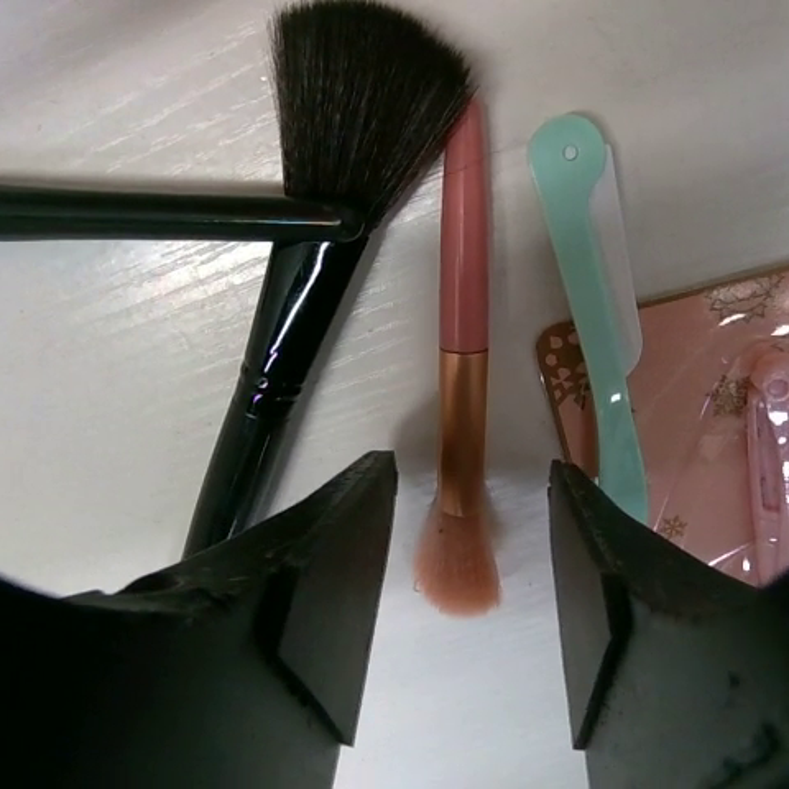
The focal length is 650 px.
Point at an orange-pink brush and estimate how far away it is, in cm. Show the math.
Location: (457, 579)
Opposite edges: (444, 164), (458, 614)
Span in pixels = sqrt((458 - 444)^2 + (614 - 164)^2) = 450 px
True span: about 10.8 cm
Distance = focal length * true span / span in pixels = 650 * 10.8 / 450 = 15.6 cm
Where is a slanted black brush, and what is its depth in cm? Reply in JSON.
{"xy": [373, 91], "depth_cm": 12.4}
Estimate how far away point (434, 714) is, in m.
0.190
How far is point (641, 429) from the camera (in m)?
0.153
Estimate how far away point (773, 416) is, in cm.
15.1
